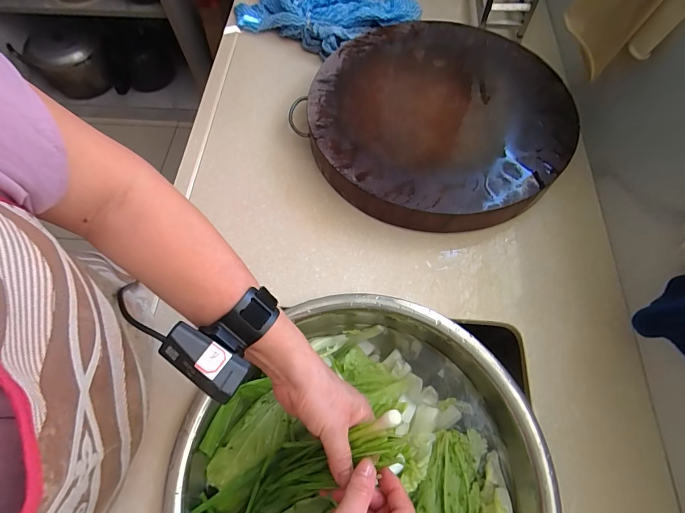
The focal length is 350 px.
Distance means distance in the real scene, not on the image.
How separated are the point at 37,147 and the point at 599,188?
606 millimetres

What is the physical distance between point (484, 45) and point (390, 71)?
0.159 meters

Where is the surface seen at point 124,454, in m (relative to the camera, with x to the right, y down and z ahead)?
(-0.157, 0.143, 0.253)

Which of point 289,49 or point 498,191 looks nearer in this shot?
point 498,191

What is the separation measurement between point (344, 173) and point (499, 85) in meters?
0.288

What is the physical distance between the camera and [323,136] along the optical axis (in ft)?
1.539

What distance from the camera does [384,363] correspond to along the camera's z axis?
0.440 meters

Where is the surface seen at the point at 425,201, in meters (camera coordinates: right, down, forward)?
(0.100, -0.066, 0.422)

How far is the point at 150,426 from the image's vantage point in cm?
36.7

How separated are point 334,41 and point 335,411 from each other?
55.1cm

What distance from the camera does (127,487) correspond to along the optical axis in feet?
1.134

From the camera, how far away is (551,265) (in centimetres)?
44.6

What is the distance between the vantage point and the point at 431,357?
478mm

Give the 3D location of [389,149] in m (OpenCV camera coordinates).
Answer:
(0.062, -0.142, 0.467)

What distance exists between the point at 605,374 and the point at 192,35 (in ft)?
4.720

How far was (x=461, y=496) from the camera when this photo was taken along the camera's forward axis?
365 mm

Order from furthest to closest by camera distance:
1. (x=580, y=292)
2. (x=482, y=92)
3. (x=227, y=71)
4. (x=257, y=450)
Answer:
(x=227, y=71) → (x=482, y=92) → (x=580, y=292) → (x=257, y=450)

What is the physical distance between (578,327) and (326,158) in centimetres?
36.7

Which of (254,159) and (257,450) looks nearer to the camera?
(257,450)

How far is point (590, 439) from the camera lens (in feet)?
1.196

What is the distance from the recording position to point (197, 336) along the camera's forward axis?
0.922 feet

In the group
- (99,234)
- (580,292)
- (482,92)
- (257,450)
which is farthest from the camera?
(482,92)

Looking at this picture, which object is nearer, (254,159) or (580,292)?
(580,292)
